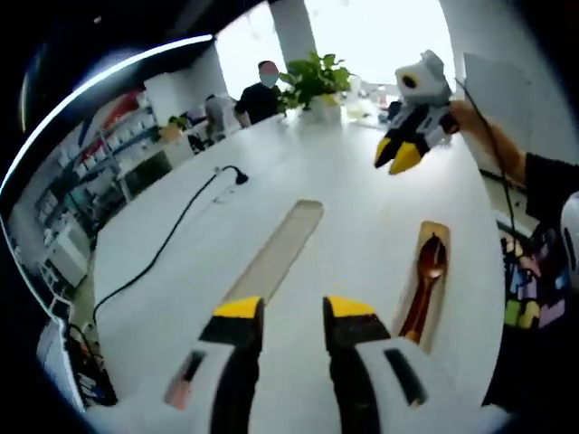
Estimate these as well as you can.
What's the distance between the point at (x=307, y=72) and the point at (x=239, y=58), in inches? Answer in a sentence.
That's roughly 124.4 inches.
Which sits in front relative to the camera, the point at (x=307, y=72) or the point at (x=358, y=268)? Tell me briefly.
The point at (x=358, y=268), I think.
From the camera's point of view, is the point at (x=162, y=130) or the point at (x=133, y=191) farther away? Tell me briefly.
The point at (x=133, y=191), by depth.
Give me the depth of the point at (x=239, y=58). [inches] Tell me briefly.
Roughly 102.1 inches from the viewpoint.
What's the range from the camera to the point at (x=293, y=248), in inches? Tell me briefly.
Close to 10.9 inches.
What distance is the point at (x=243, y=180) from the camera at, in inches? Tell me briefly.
About 18.6 inches from the camera.
